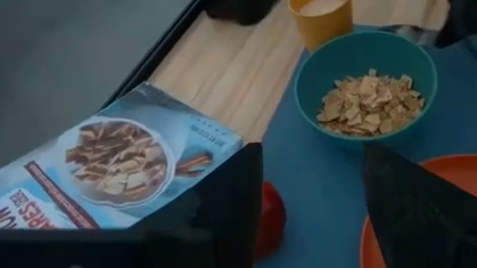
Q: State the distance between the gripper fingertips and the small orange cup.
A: That's about 15.4 in.
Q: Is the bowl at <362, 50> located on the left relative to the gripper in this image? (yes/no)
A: no
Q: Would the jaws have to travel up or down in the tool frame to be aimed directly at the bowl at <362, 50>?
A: You'd move down.
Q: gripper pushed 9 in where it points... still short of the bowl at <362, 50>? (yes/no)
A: yes
